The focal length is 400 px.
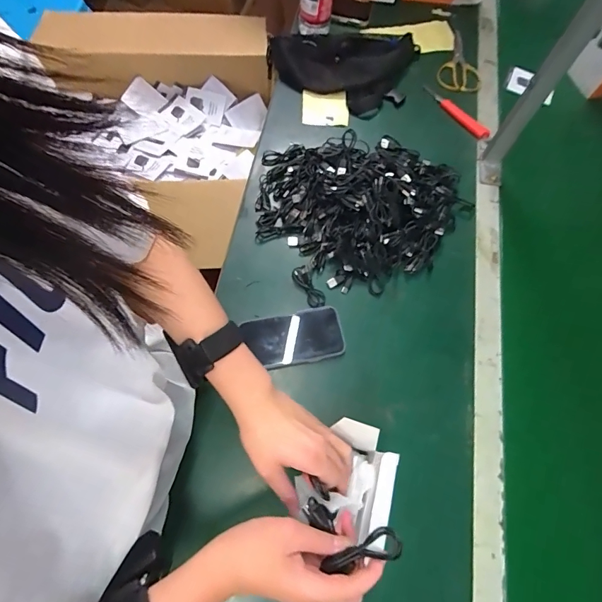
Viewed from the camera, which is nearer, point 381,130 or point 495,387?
point 495,387

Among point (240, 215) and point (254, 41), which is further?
point (254, 41)

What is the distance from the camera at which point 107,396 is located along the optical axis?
28.1 centimetres

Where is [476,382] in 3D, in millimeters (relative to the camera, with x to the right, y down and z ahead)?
(253, 117, 569)

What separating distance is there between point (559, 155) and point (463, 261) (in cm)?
33.8

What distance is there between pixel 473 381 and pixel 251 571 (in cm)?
39.3

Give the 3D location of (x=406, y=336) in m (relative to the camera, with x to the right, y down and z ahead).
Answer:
(0.159, 0.053, 0.594)

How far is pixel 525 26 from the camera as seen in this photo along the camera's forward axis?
102.3 cm

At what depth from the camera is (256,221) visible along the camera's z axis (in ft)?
2.10

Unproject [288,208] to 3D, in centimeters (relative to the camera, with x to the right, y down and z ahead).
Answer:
(-2.0, -15.1, 63.8)

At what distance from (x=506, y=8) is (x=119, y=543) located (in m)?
1.37

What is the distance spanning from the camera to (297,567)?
1.049 feet

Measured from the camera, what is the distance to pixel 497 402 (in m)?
0.56

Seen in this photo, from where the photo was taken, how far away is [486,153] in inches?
28.11

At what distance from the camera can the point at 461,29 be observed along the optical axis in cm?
86.0

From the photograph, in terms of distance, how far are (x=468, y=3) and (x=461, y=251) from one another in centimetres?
63.3

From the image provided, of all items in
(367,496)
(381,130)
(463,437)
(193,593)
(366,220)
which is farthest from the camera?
(381,130)

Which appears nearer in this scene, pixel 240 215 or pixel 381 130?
pixel 240 215

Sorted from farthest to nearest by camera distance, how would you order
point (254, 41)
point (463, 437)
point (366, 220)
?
point (254, 41) → point (366, 220) → point (463, 437)

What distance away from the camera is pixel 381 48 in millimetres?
774

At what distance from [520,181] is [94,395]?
821 mm

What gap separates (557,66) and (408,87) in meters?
0.31

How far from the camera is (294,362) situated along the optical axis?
563 mm
